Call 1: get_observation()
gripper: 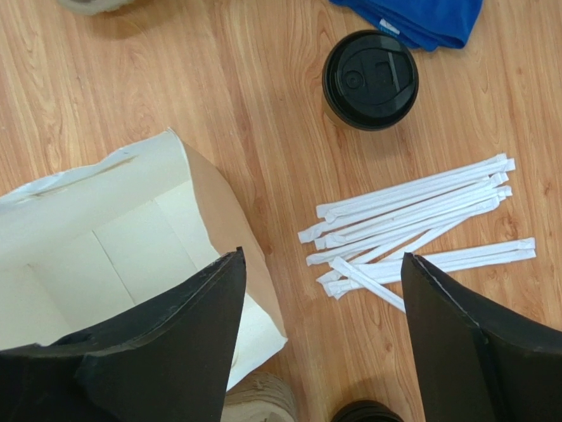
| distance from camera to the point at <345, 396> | 470 millimeters. |
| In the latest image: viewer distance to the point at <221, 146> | 448 millimeters. |
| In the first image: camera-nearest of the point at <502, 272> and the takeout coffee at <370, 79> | The takeout coffee at <370, 79>. |
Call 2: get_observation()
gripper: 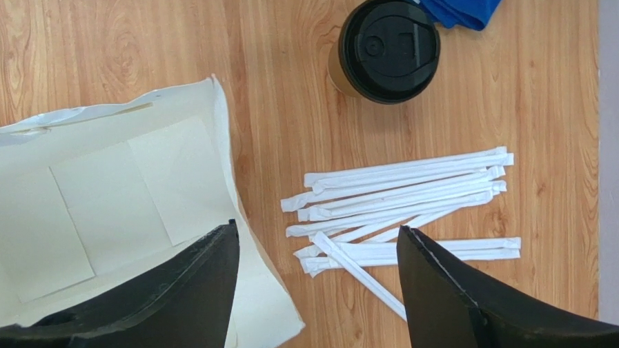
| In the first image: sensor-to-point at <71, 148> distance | 437 millimeters. |
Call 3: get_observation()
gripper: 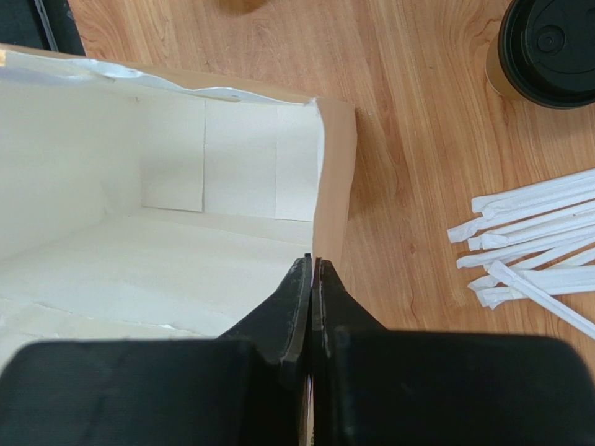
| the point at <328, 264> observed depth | 136 millimeters. |
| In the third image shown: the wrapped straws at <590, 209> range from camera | 344 millimeters. |
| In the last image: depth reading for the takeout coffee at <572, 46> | 236 millimeters. |
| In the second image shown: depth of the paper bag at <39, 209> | 400 millimeters. |
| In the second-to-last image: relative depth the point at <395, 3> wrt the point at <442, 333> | 264 millimeters. |
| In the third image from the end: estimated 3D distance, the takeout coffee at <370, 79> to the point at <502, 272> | 303 millimeters. |
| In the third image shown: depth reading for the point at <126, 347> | 35 millimeters. |
